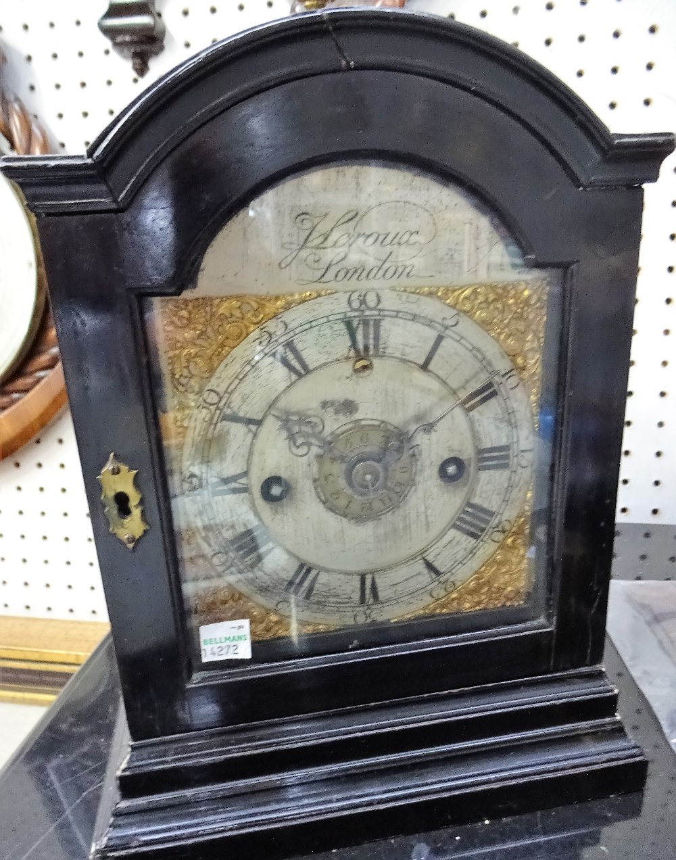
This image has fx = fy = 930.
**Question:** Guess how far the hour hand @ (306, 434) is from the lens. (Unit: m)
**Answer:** The hour hand @ (306, 434) is at a depth of 0.412 m.

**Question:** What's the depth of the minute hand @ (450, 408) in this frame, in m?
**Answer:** The minute hand @ (450, 408) is at a depth of 0.418 m.

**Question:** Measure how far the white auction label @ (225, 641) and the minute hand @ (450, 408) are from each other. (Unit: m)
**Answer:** Measured in 3D, the distance from the white auction label @ (225, 641) to the minute hand @ (450, 408) is 0.149 m.

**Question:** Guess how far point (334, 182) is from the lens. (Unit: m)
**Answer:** Measured from the camera, point (334, 182) is 0.378 m away.

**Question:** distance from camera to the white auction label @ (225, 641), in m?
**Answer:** Measured from the camera, the white auction label @ (225, 641) is 0.432 m away.

